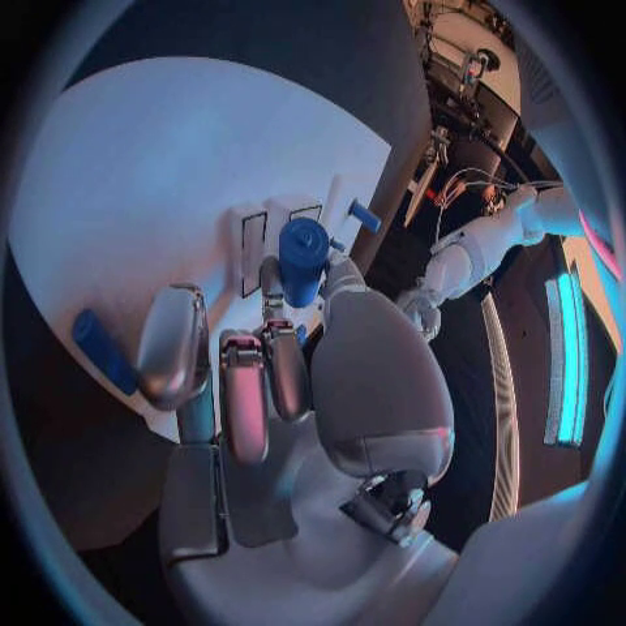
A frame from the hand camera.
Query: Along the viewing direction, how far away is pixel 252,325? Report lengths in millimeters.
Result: ~190 mm
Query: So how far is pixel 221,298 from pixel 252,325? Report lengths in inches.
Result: ~2.6 in
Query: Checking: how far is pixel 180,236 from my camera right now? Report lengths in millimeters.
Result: ~77 mm
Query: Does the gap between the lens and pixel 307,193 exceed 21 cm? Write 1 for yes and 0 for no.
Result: 0
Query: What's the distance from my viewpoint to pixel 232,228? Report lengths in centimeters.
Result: ~10.1 cm
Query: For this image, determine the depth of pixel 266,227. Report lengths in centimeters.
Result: ~11.0 cm
